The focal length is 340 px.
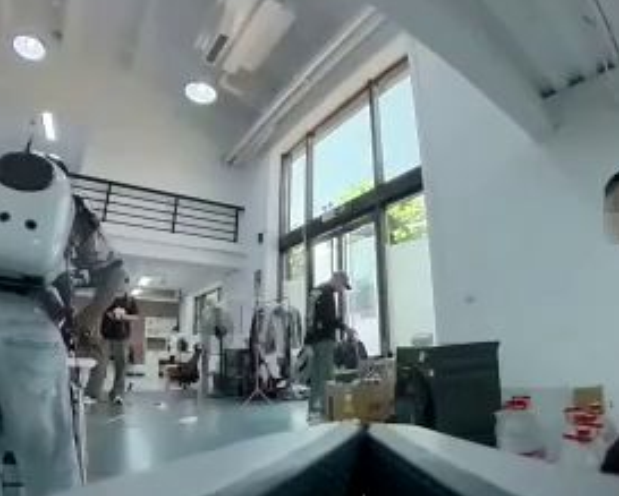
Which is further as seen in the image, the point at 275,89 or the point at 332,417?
the point at 275,89

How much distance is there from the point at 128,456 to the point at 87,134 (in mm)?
5144

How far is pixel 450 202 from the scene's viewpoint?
9.427 feet

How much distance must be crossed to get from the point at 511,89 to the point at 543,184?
80.6cm

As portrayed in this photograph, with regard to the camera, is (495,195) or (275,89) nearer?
(495,195)

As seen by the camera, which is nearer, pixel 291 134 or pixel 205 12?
pixel 205 12

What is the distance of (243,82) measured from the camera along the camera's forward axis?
553.0 centimetres

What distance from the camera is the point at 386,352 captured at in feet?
11.870

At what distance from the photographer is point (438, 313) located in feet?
9.219

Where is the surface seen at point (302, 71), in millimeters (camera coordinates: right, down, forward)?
(-146, -2618, 4802)

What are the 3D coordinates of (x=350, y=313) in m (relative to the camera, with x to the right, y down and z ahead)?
(0.511, 0.840, 4.279)

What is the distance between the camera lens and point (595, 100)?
1.816m

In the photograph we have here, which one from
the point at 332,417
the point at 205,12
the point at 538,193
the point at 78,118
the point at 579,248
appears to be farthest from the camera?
the point at 78,118

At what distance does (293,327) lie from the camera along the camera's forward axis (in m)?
4.848

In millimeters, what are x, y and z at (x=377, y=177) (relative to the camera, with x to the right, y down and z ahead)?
(836, -888, 4171)

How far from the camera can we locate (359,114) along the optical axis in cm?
481.1

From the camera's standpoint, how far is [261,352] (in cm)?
471.4

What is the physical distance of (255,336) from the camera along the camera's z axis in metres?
4.836

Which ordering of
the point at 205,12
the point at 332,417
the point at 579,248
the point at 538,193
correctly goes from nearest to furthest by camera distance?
1. the point at 579,248
2. the point at 538,193
3. the point at 332,417
4. the point at 205,12

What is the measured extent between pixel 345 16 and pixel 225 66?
1.984 metres

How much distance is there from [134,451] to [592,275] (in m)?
3.558

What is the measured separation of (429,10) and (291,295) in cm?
464.7

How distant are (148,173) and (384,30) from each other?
14.608 ft
